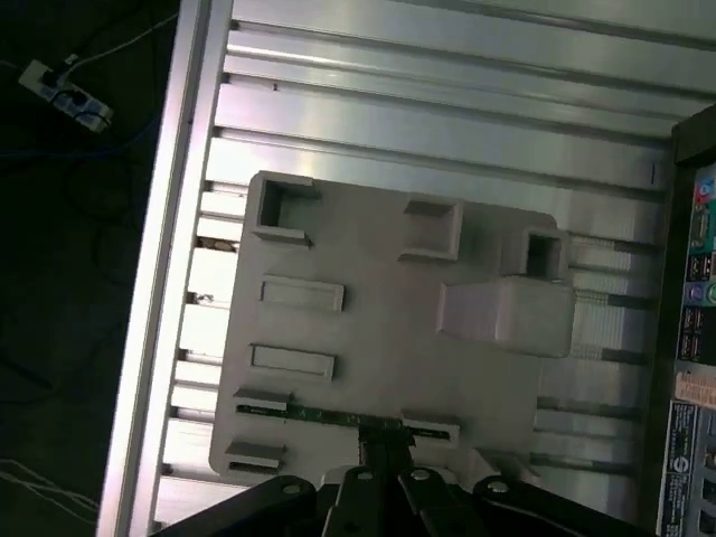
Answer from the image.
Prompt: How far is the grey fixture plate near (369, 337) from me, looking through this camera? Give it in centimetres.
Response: 30.2 cm

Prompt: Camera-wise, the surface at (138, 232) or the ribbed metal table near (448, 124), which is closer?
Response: the ribbed metal table near (448, 124)

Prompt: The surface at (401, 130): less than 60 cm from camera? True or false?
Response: true

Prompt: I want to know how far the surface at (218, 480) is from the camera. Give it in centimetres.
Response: 30.4 cm

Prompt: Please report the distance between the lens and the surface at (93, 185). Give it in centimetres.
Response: 112.4 cm

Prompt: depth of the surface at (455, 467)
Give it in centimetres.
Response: 30.1 cm

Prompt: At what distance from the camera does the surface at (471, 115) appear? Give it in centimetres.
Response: 31.9 cm

